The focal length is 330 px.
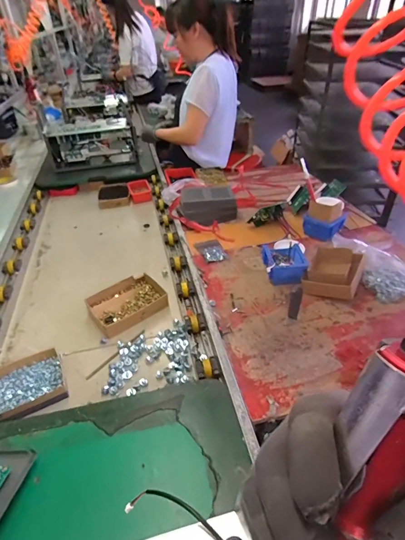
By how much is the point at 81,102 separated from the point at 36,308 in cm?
194.5

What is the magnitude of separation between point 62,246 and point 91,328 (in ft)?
1.73

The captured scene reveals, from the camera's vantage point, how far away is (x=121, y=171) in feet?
5.88

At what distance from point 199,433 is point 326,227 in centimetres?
82.0

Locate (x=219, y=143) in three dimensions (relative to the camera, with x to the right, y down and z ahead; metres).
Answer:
(0.082, -0.611, 1.608)

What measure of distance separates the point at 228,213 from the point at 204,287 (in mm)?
407

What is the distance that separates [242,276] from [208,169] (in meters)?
0.85

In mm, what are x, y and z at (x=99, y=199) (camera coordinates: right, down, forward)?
(-494, -337, 1597)

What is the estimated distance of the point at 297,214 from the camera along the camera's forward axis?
1365 millimetres

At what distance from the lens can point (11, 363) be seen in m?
0.85

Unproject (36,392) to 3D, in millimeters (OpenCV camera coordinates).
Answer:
(-398, 294, 799)

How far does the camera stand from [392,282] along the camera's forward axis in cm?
94.4

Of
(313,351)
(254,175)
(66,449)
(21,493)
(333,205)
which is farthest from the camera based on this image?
(254,175)

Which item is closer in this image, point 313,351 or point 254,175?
point 313,351

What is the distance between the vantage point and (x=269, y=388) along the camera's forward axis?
0.72 metres

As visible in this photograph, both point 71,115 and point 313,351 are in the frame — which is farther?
point 71,115

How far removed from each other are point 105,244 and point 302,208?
0.82 m

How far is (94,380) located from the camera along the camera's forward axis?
839 millimetres

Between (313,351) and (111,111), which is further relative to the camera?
(111,111)

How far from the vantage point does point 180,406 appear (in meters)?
0.68

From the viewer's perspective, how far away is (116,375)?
0.84 meters

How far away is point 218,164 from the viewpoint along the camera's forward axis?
1688 mm

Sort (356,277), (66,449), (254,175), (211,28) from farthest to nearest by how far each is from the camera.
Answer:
(254,175) > (211,28) > (356,277) > (66,449)
